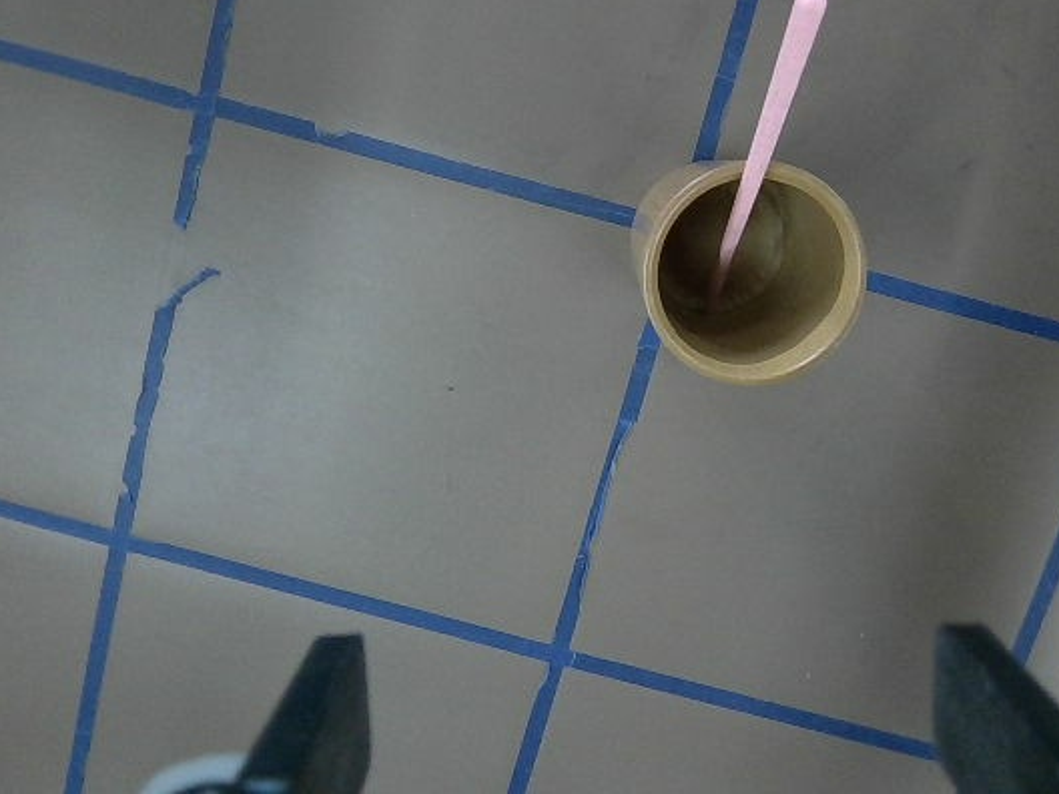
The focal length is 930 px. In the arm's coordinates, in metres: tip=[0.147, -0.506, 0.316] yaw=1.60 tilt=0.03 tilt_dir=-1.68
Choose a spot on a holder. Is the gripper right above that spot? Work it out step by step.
Holder: pixel (753, 283)
Spot straight below the gripper: (617, 359)
Error right in the image ~ 0.066 m
Error up in the image ~ 0.038 m
Image right, in the arm's axes = (cos(yaw), sin(yaw)) = (cos(1.60), sin(1.60)) = (-0.029, 1.000)
Image up, in the arm's axes = (-sin(yaw), cos(yaw)) = (-1.000, -0.029)
Move = error right * image right + error up * image up = 0.066 * (-0.029, 1.000) + 0.038 * (-1.000, -0.029) = (-0.040, 0.065) m
Goal = tip + move = (0.147, -0.506) + (-0.040, 0.065) = (0.107, -0.441) m
Length of the move = sqrt((-0.040)**2 + 0.065**2) = 0.076 m
Lined up (within 0.02 m)? 0.076 >= 0.02, so no
